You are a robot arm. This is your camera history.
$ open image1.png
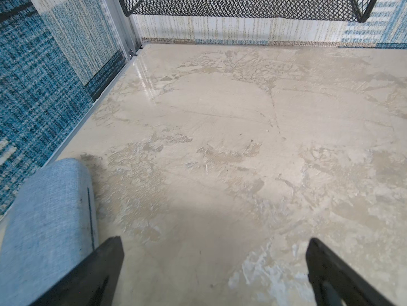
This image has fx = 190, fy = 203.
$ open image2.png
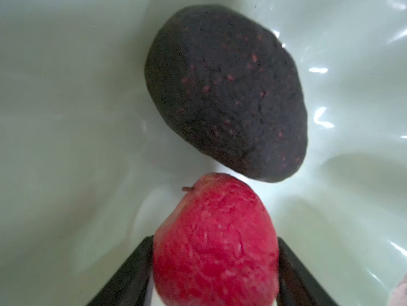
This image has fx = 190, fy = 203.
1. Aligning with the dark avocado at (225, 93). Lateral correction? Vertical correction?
Right 5 millimeters and up 71 millimeters.
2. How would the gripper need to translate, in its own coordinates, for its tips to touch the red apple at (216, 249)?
Right 2 millimeters, up 22 millimeters and back 15 millimeters.
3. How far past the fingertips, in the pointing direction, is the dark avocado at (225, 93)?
7 millimeters.
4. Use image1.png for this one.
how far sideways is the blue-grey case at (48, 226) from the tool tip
Left 123 millimeters.
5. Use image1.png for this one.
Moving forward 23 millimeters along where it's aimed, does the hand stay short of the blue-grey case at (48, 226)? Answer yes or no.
Yes.
